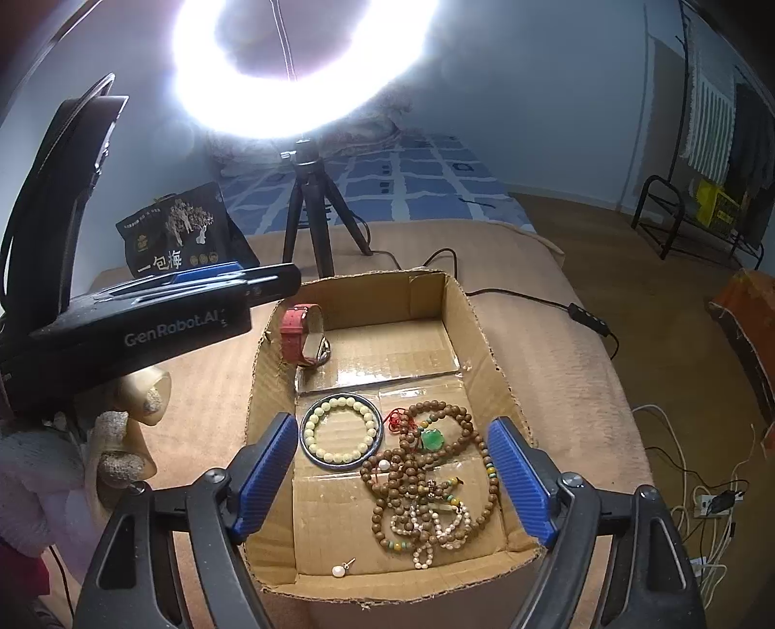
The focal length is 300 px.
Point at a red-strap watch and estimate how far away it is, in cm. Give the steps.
Location: (305, 341)
Edge pixels: (302, 304), (307, 368)
Apparent size = sqrt((307 - 302)**2 + (368 - 304)**2) = 64 px
Actual size ~ 5.8 cm
Distance from the camera = focal length * actual size / apparent size = 300 * 5.8 / 64 = 27.2 cm
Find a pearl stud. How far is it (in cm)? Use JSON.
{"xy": [339, 571], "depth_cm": 15.6}
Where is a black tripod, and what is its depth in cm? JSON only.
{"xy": [310, 213], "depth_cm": 29.9}
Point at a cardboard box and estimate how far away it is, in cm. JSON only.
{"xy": [480, 334], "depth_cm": 23.3}
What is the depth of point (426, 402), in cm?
25.0
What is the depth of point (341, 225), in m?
0.499
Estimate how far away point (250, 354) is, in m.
0.311
